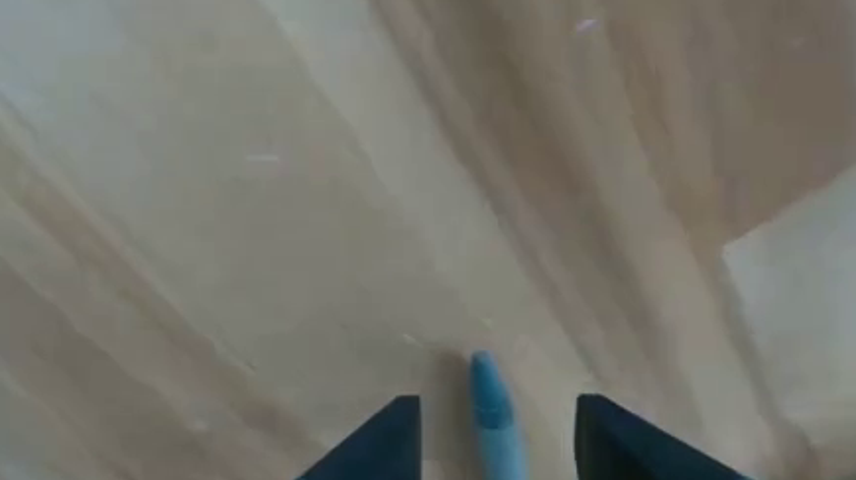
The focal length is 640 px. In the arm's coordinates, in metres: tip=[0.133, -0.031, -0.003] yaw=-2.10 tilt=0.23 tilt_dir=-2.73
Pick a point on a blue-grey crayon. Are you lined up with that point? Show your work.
Blue-grey crayon: pixel (498, 457)
Going straight down, the gripper lands at: (490, 376)
Error right in the image ≈ 0.002 m
Error up in the image ≈ -0.020 m
Image right, in the arm's axes = (cos(yaw), sin(yaw)) = (cos(-2.10), sin(-2.10)) = (-0.505, -0.863)
Image up, in the arm's axes = (-sin(yaw), cos(yaw)) = (0.863, -0.505)
Move = error right · image right + error up · image up = 0.002 · (-0.505, -0.863) + (-0.020) · (0.863, -0.505) = (-0.018, 0.008) m
New position = tip + move = (0.133, -0.031) + (-0.018, 0.008) = (0.115, -0.023) m
Distance to move = √((-0.018)² + 0.008²) = 0.01970 m
Lined up (within 0.02 m)? 0.01970 < 0.02, so yes
